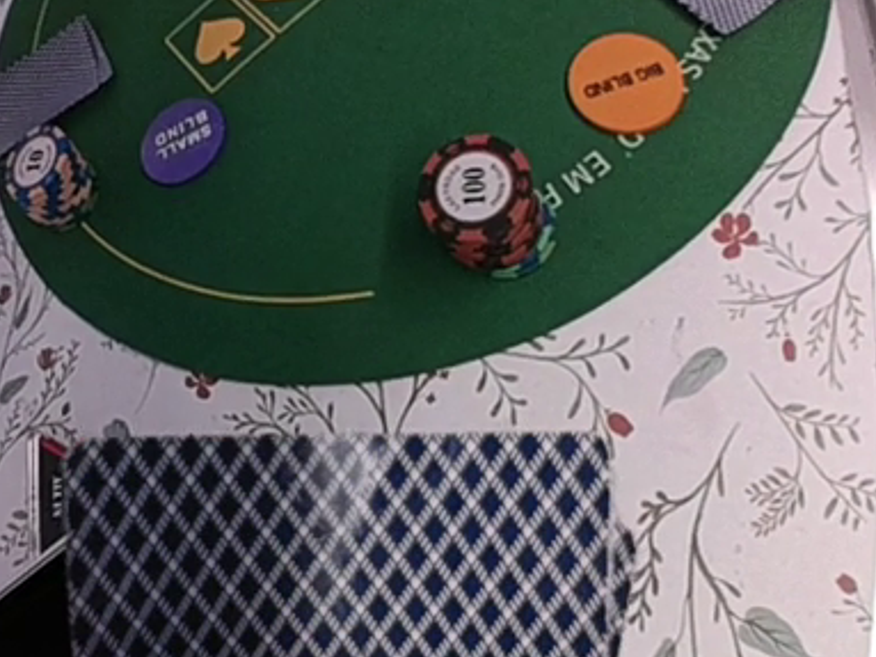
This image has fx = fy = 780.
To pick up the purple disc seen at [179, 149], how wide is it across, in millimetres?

around 47 mm

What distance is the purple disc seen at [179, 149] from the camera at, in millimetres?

around 365 mm

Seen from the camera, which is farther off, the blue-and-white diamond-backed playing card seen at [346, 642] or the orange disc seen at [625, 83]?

the orange disc

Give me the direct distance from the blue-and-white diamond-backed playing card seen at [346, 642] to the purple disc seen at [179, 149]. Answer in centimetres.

around 32.4 cm

